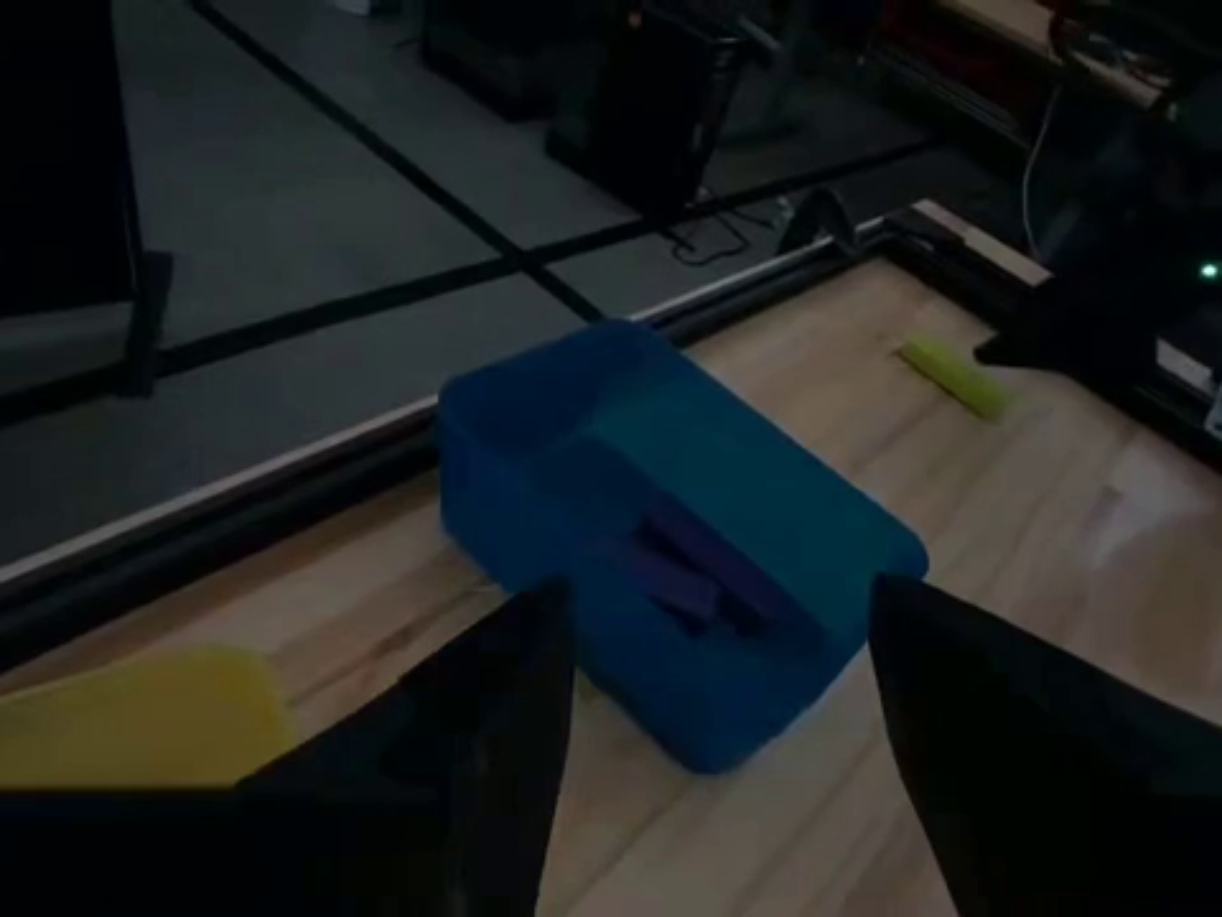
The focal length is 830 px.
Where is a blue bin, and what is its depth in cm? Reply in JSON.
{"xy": [589, 459], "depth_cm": 41.6}
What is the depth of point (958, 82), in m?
3.283
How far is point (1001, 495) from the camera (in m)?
0.507
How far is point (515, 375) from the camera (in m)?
0.359
